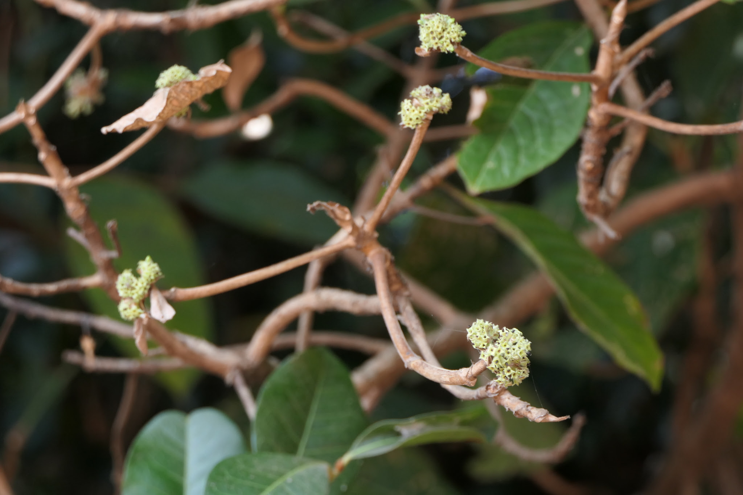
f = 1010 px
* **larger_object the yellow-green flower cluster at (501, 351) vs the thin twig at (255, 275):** The thin twig
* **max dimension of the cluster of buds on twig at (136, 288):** 2.2cm
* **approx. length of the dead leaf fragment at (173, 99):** 4.7cm
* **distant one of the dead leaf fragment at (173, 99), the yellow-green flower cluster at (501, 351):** The dead leaf fragment
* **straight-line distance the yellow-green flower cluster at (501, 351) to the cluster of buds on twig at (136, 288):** 12.5cm
